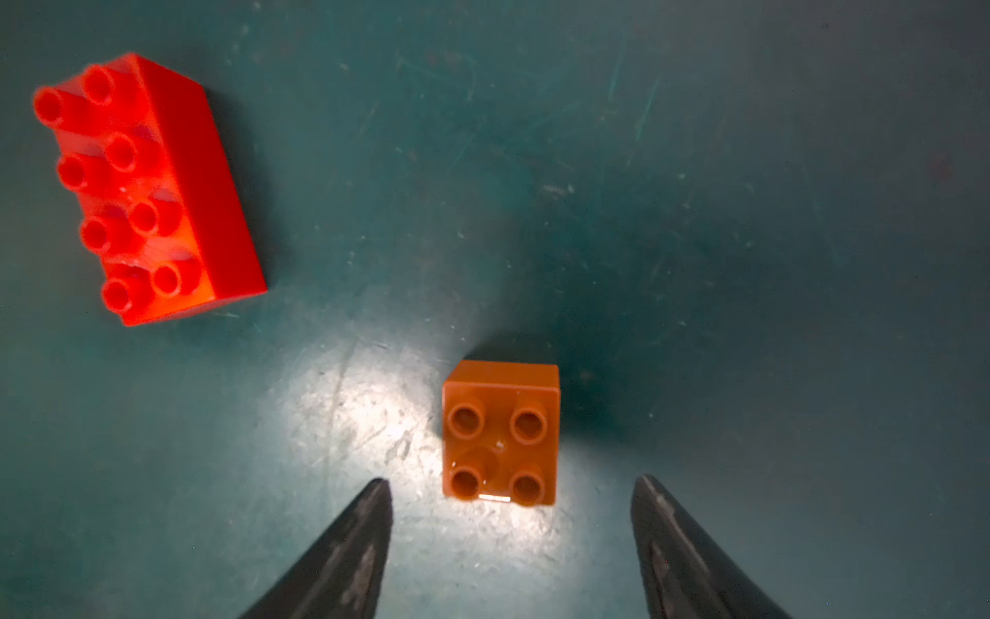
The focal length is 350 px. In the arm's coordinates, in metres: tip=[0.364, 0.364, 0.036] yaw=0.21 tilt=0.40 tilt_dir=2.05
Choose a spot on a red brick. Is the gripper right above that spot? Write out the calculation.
Red brick: at (145, 186)
Where the gripper would land: (499, 503)
Gap right in the image ≈ -0.103 m
Gap up in the image ≈ 0.081 m
Image right, in the arm's axes = (cos(yaw), sin(yaw)) = (cos(0.21), sin(0.21)) = (0.978, 0.208)
Image up, in the arm's axes = (-sin(yaw), cos(yaw)) = (-0.208, 0.978)
Move = gap right * image right + gap up * image up = -0.103 * (0.978, 0.208) + 0.081 * (-0.208, 0.978) = (-0.118, 0.058) m
Goal = tip + move = (0.364, 0.364) + (-0.118, 0.058) = (0.246, 0.422) m
Distance to move = sqrt((-0.118)^2 + 0.058^2) = 0.131 m
Lined up (within 0.02 m)? 0.131 >= 0.02, so no
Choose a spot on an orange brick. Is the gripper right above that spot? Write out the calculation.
Orange brick: at (501, 432)
Where the gripper would land: (499, 503)
Gap right in the image ≈ 0.000 m
Gap up in the image ≈ 0.019 m
Image right, in the arm's axes = (cos(yaw), sin(yaw)) = (cos(0.21), sin(0.21)) = (0.978, 0.208)
Image up, in the arm's axes = (-sin(yaw), cos(yaw)) = (-0.208, 0.978)
Move = gap right * image right + gap up * image up = 0.000 * (0.978, 0.208) + 0.019 * (-0.208, 0.978) = (-0.004, 0.019) m
Goal = tip + move = (0.364, 0.364) + (-0.004, 0.019) = (0.360, 0.383) m
Distance to move = sqrt((-0.004)^2 + 0.019^2) = 0.019 m
Lined up (within 0.02 m)? 0.019 < 0.02, so yes
